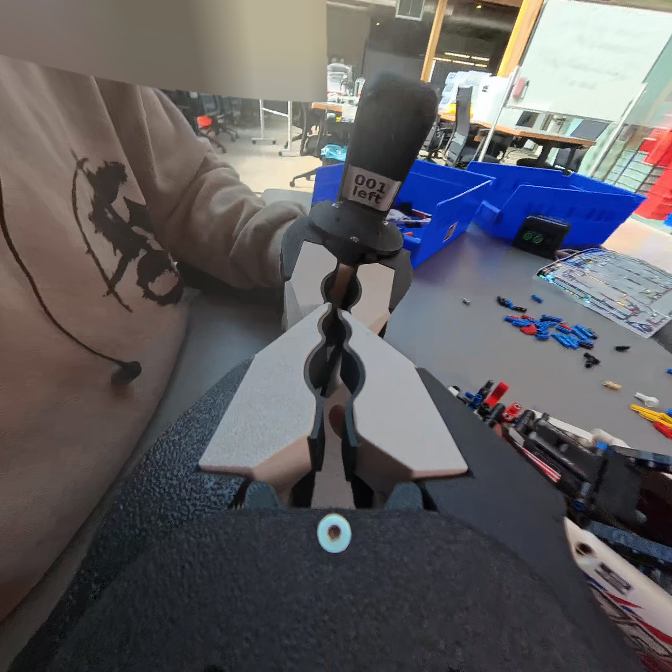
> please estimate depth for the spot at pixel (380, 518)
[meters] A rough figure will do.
0.05
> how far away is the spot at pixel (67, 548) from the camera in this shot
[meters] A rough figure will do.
0.15
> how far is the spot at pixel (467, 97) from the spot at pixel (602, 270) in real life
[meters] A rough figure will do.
3.34
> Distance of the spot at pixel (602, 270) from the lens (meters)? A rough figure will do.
0.45
